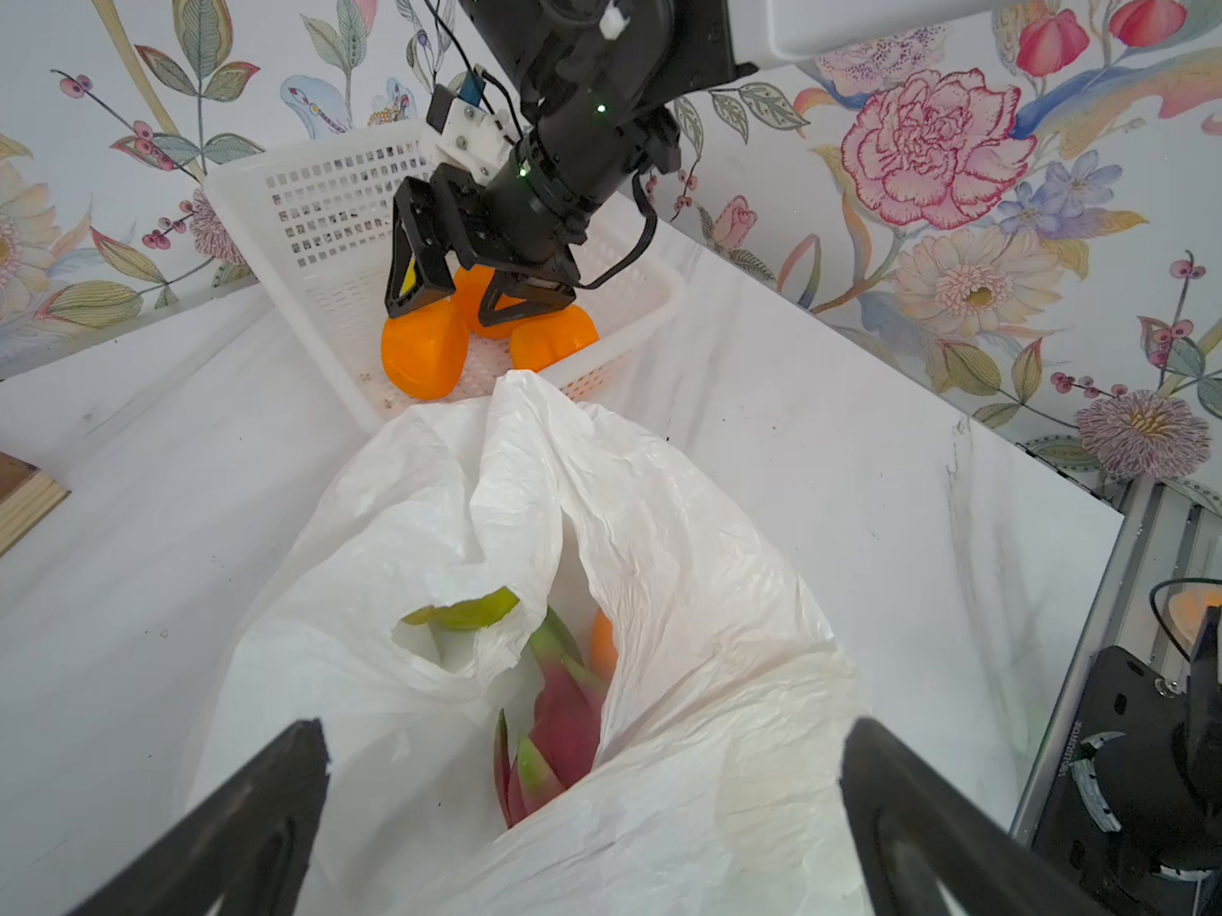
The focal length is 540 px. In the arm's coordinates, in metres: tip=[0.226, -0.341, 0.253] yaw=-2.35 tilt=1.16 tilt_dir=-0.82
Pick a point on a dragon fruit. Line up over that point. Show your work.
Dragon fruit: pixel (553, 753)
Spot straight below the gripper: (545, 847)
Gap right in the image ~ 0.004 m
Gap up in the image ~ 0.035 m
Image right, in the arm's axes = (cos(yaw), sin(yaw)) = (cos(-2.35), sin(-2.35)) = (-0.703, -0.711)
Image up, in the arm's axes = (-sin(yaw), cos(yaw)) = (0.711, -0.703)
Move = gap right * image right + gap up * image up = 0.004 * (-0.703, -0.711) + 0.035 * (0.711, -0.703) = (0.022, -0.027) m
New position = tip + move = (0.226, -0.341) + (0.022, -0.027) = (0.248, -0.368) m
Distance to move = sqrt(0.022**2 + (-0.027)**2) = 0.035 m
Lined up before the move (within 0.02 m)? 0.035 >= 0.02, so no
